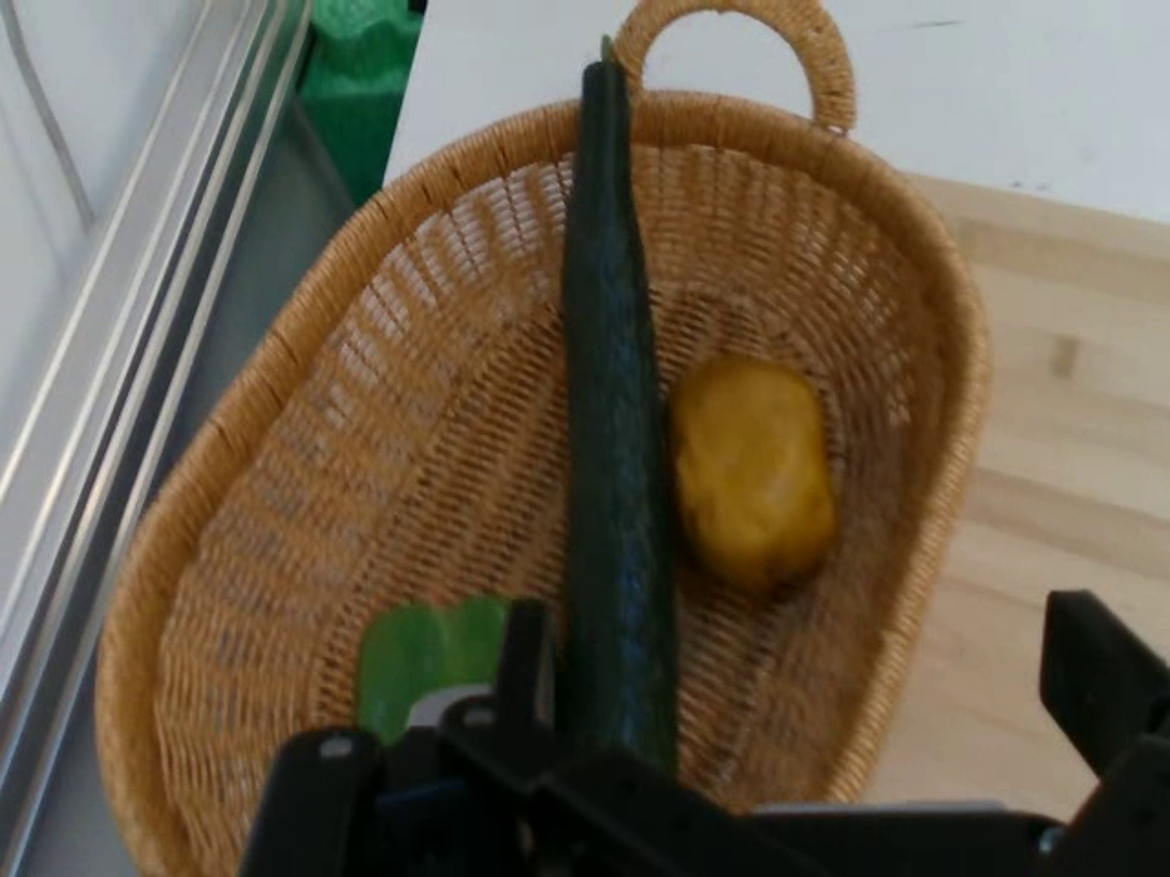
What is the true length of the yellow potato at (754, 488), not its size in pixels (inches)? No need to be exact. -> Approximately 3 in
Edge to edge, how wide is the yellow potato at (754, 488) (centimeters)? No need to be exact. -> Approximately 5 cm
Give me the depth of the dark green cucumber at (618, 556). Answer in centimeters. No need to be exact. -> Approximately 38 cm
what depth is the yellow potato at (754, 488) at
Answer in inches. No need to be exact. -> Approximately 15 in
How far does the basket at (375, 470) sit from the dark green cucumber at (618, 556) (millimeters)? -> Approximately 138 mm
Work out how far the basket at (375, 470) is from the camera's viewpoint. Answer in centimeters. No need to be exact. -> Approximately 47 cm
